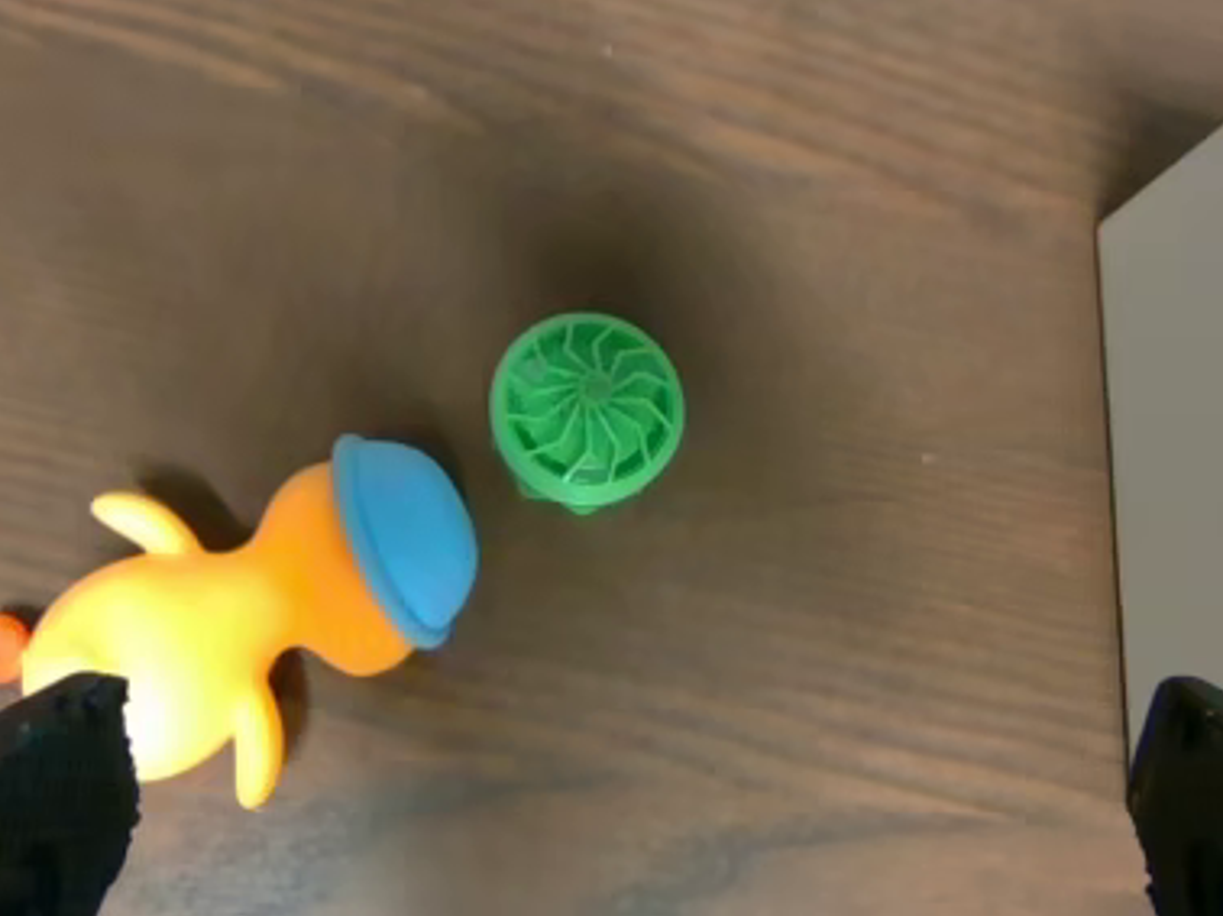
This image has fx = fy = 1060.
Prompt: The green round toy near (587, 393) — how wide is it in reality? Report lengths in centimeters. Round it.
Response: approx. 5 cm

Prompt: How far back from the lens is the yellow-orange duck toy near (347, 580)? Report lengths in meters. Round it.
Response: approx. 0.24 m

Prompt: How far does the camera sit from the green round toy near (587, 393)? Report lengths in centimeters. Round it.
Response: approx. 28 cm

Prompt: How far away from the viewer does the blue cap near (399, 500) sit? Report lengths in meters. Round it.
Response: approx. 0.24 m

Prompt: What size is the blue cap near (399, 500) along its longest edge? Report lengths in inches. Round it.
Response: approx. 2 in

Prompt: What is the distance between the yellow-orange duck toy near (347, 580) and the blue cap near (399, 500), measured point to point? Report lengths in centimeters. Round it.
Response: approx. 2 cm

